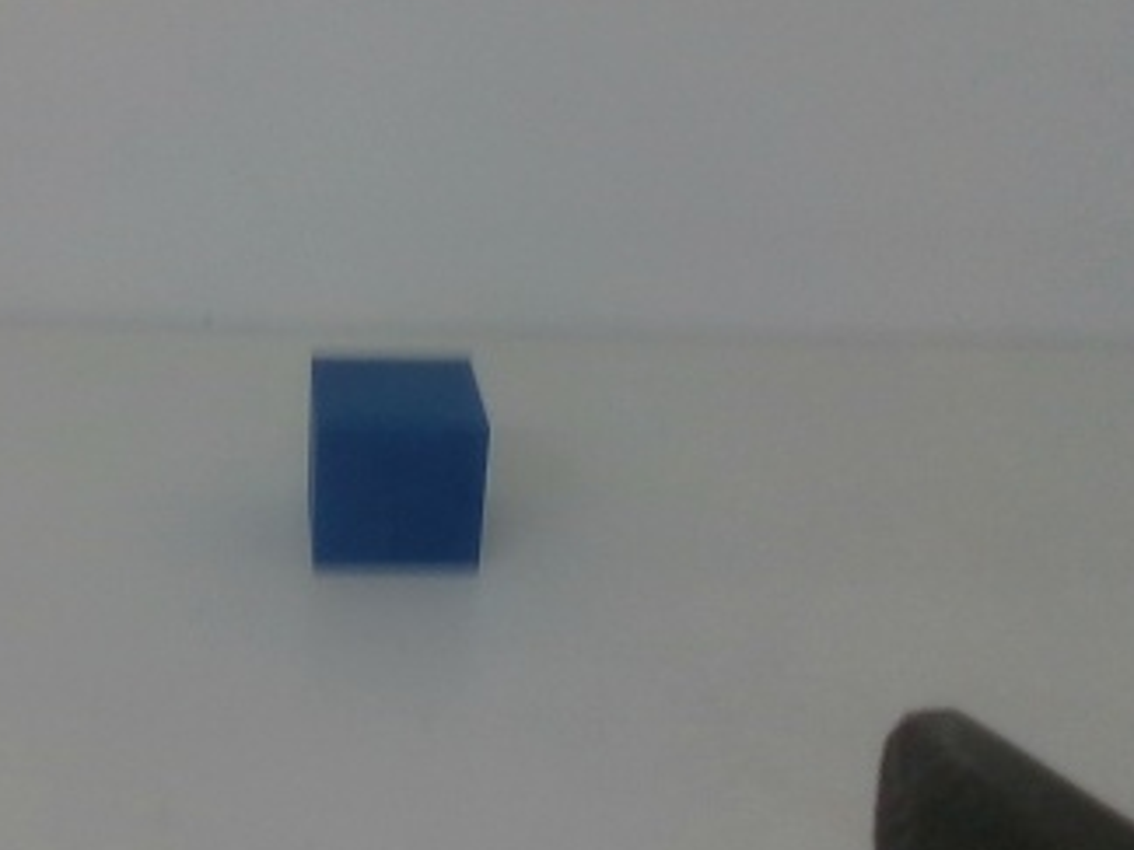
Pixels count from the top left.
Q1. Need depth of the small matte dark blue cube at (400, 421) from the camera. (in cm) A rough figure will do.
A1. The camera is 47 centimeters from the small matte dark blue cube at (400, 421).

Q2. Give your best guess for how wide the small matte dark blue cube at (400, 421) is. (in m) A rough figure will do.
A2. Around 0.05 meters across.

